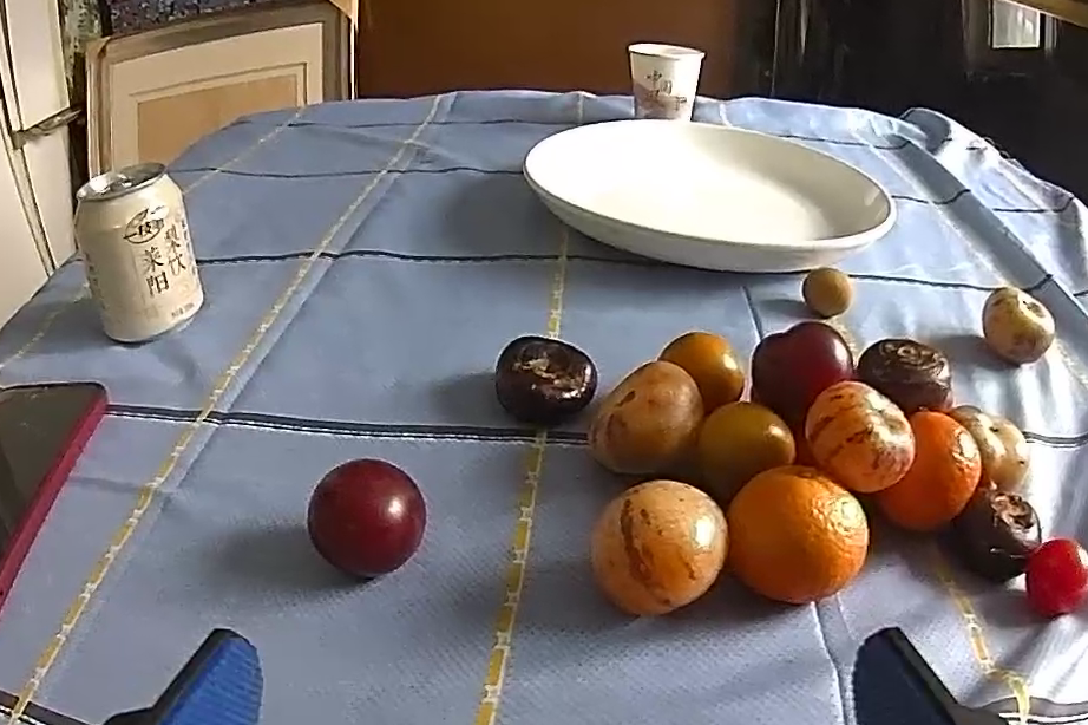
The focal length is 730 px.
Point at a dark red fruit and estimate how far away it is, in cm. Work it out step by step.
Location: (365, 507)
Edge pixels: (325, 475), (409, 559)
Apparent size = √((409 − 325)² + (559 − 475)²) = 119 px
Physical size ≈ 3.9 cm
Depth = focal length × physical size / apparent size = 730 × 3.9 / 119 = 23.9 cm
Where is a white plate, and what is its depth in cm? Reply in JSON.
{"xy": [686, 193], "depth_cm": 51.3}
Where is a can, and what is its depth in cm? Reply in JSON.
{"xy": [129, 214], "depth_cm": 32.0}
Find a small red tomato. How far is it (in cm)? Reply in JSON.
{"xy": [1060, 576], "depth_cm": 20.8}
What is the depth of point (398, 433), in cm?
30.3
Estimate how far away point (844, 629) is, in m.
0.217
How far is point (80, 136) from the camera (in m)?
1.339
